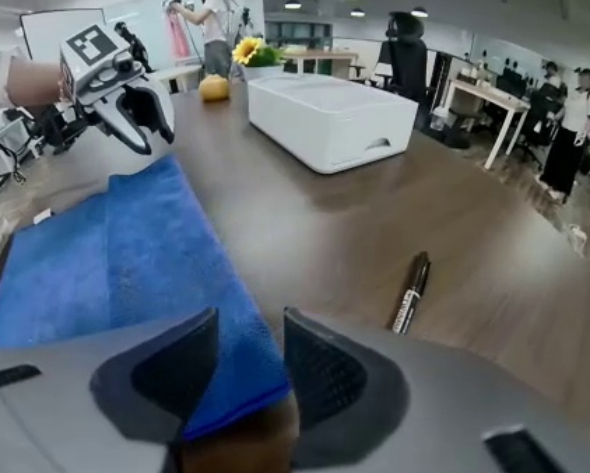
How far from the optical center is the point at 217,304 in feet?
0.465

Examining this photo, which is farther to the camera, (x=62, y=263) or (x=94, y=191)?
(x=94, y=191)

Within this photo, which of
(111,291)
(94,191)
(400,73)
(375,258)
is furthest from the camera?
(400,73)

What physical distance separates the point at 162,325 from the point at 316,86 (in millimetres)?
409

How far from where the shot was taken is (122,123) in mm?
183

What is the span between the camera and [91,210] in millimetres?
184

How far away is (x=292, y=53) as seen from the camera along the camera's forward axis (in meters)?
2.219

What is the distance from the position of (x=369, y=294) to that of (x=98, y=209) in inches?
11.99

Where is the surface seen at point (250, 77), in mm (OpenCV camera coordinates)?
(-100, -407, 446)

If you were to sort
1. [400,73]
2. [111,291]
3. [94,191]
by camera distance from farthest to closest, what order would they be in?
[400,73], [94,191], [111,291]

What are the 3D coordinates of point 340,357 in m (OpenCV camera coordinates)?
(0.018, 0.044, 0.075)

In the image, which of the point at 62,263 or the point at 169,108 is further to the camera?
the point at 169,108

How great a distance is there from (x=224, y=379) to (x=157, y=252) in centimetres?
11.0

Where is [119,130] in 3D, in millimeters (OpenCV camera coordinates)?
(-212, -127, 183)

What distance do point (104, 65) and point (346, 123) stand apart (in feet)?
1.050

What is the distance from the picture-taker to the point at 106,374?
4.1 centimetres

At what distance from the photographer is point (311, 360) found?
0.299 feet

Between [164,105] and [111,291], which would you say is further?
[164,105]

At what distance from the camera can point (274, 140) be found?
34.2cm

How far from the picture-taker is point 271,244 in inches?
7.83

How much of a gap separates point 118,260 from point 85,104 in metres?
0.211

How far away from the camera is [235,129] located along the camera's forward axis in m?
0.377
